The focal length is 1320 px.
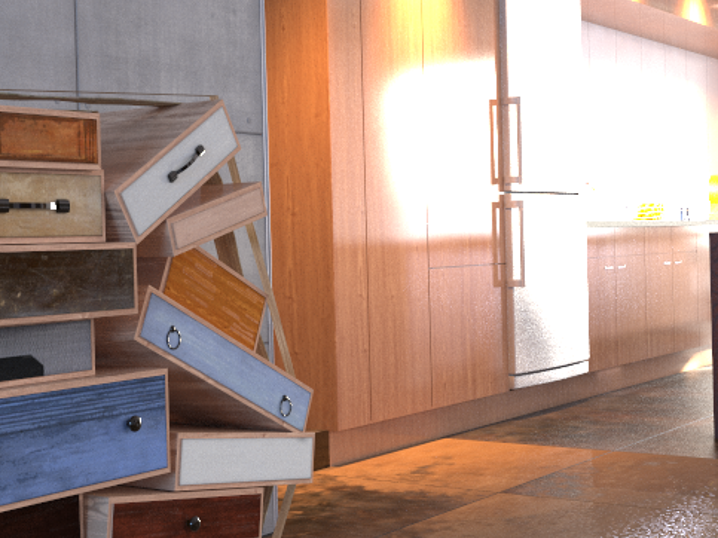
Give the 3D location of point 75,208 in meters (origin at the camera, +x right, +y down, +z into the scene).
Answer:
(-0.57, -0.12, 2.61)

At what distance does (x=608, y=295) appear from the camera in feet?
26.5

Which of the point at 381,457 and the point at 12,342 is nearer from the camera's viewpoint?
the point at 12,342

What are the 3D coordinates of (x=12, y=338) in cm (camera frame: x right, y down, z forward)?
(-68, 14, 254)

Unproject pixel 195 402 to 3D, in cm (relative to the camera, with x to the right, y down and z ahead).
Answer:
(-40, 32, 317)

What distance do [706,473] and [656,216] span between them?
4594mm

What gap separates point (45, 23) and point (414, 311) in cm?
295

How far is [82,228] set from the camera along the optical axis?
2624 mm

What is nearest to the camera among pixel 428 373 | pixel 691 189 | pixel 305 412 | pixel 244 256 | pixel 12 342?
pixel 12 342

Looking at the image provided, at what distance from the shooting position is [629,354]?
328 inches

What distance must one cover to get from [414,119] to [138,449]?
3627mm

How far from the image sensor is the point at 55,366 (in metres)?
2.64

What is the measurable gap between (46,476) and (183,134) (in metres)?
0.80

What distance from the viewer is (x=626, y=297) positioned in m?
8.30

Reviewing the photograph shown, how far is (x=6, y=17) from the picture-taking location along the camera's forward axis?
3.44 meters

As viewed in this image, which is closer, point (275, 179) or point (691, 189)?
point (275, 179)

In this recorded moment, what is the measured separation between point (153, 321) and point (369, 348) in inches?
120

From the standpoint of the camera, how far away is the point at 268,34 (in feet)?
18.8

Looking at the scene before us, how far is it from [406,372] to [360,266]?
616mm

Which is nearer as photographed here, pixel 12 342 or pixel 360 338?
pixel 12 342

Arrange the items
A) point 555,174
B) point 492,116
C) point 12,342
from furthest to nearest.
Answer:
point 555,174, point 492,116, point 12,342

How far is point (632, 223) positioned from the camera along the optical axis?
8379mm

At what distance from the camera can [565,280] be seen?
24.3 ft
